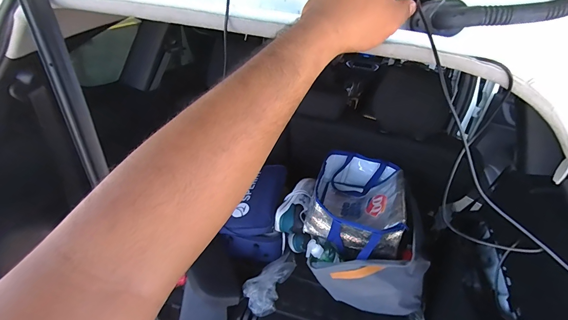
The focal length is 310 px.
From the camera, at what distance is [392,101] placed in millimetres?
1046

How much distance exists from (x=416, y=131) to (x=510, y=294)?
1.714 ft

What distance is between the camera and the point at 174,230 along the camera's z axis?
21.0cm

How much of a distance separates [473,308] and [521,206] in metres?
0.333

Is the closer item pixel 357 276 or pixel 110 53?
pixel 357 276

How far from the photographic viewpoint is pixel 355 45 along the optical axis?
288 millimetres

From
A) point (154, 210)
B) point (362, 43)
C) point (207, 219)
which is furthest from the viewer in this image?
point (362, 43)

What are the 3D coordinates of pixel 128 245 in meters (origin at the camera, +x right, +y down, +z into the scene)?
(-0.099, 0.054, 0.199)

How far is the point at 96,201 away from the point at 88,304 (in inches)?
2.48

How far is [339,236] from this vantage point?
911mm

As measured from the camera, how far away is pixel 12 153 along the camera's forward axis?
27.60 inches

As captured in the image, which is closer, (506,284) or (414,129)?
(506,284)

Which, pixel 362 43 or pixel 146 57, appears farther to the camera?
pixel 146 57

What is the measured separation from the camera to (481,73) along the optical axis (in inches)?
12.67

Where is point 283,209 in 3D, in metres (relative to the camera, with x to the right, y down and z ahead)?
(-0.001, 0.165, 1.050)

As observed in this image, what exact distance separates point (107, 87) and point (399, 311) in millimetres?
1264

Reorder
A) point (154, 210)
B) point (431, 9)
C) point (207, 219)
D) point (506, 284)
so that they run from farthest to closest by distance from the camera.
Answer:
point (506, 284) → point (431, 9) → point (207, 219) → point (154, 210)

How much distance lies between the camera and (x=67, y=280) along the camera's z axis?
182 millimetres

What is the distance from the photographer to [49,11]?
0.435 metres

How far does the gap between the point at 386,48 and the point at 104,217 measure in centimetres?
29.8

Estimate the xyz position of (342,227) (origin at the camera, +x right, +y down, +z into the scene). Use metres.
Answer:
(0.162, 0.186, 0.869)

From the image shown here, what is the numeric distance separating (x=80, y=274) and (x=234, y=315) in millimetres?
824

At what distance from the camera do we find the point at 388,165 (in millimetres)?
1127
